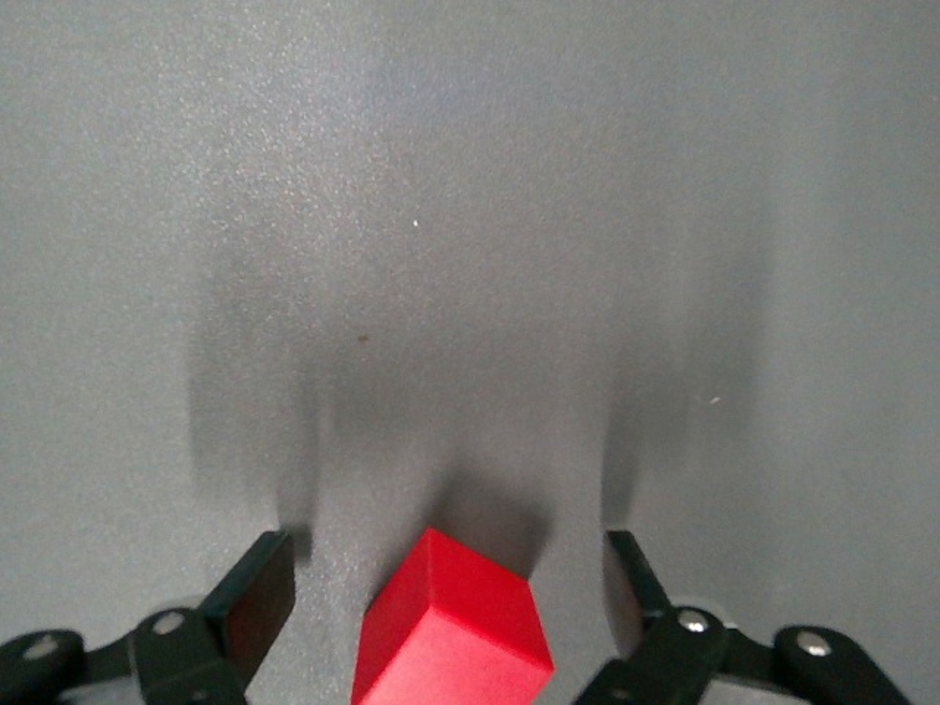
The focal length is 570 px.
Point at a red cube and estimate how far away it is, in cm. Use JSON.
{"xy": [454, 624], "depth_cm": 12.0}
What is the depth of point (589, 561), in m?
0.164
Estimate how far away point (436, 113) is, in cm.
14.8
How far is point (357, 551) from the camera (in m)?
0.157
